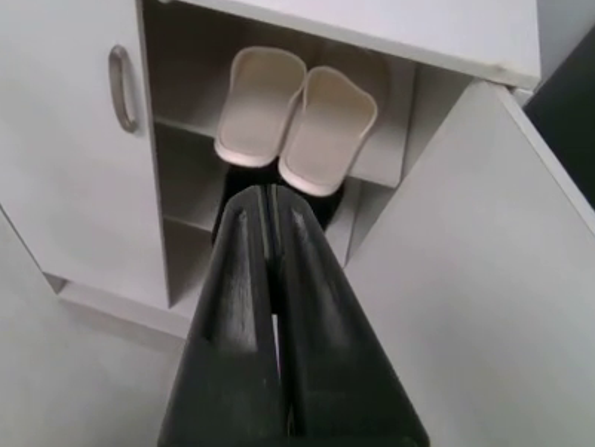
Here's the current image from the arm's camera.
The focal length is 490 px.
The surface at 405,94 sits 64 cm from the camera.
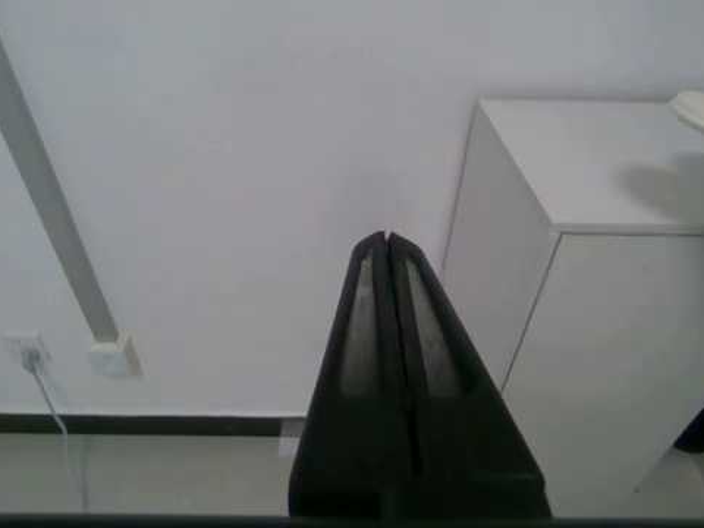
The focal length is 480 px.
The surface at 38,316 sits 78 cm from the camera.
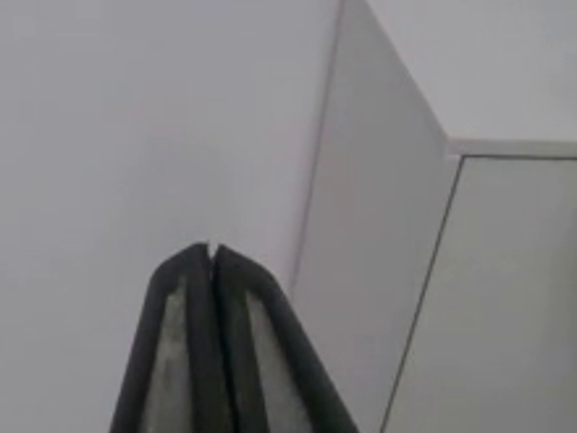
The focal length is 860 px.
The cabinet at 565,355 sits 53 cm from the camera.
